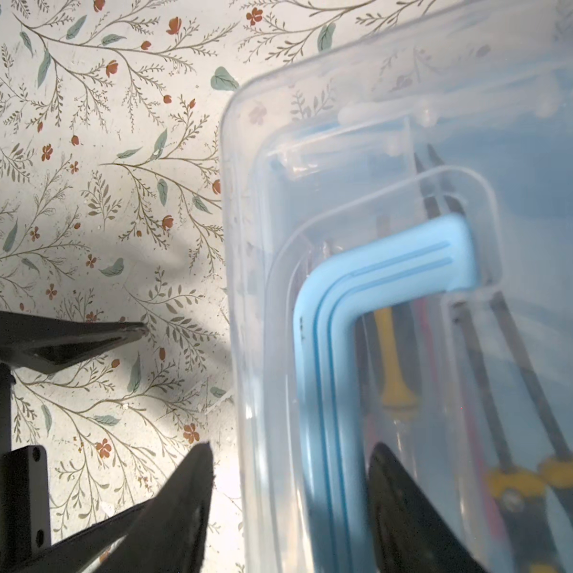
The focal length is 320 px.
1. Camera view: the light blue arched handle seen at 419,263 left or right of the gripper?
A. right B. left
A
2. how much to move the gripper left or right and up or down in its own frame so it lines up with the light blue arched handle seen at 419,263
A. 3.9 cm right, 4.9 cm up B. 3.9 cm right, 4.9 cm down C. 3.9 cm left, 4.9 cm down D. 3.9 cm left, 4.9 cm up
A
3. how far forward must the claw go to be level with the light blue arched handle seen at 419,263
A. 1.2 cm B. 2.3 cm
B
